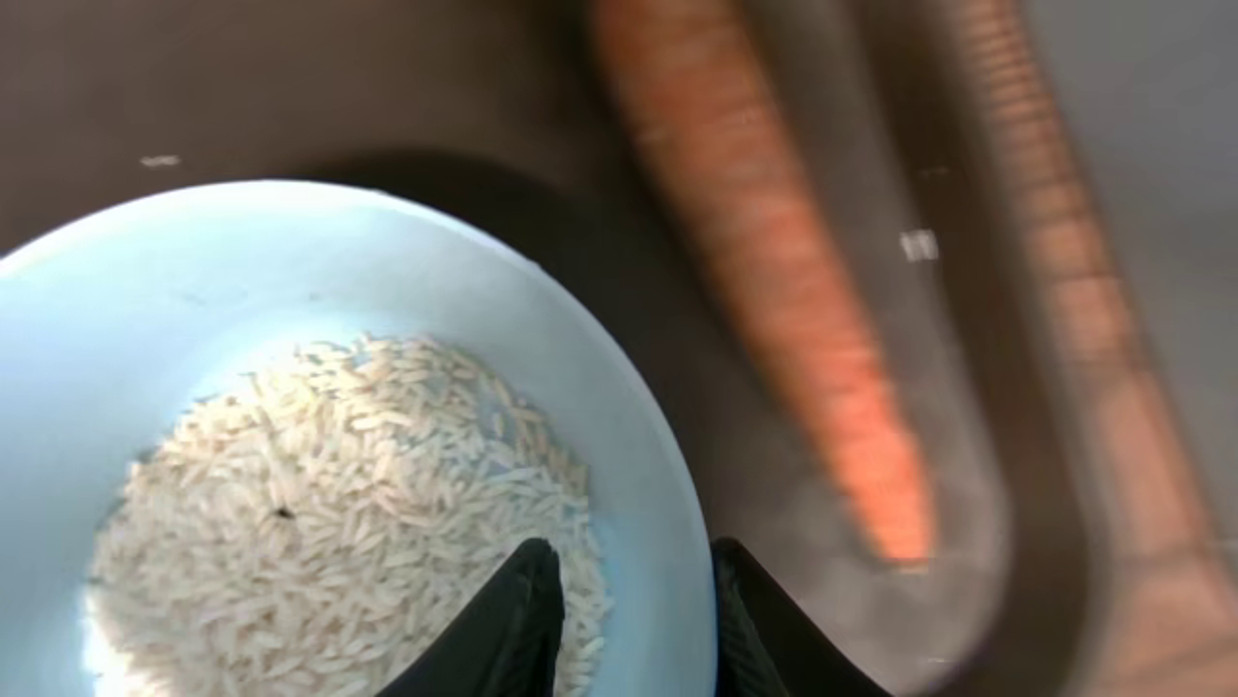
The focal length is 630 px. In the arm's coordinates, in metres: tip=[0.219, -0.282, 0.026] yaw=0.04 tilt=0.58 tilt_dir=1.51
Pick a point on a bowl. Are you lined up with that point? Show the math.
Bowl: pixel (178, 287)
Spot straight below the gripper: (613, 557)
Gap right in the image ~ -0.065 m
Gap up in the image ~ 0.042 m
Image right, in the arm's axes = (cos(yaw), sin(yaw)) = (cos(0.04), sin(0.04)) = (0.999, 0.040)
Image up, in the arm's axes = (-sin(yaw), cos(yaw)) = (-0.040, 0.999)
Move = gap right * image right + gap up * image up = -0.065 * (0.999, 0.040) + 0.042 * (-0.040, 0.999) = (-0.067, 0.039) m
New position = tip + move = (0.219, -0.282) + (-0.067, 0.039) = (0.152, -0.243) m
Distance to move = sqrt((-0.067)**2 + 0.039**2) = 0.078 m
Lined up (within 0.02 m)? 0.078 >= 0.02, so no
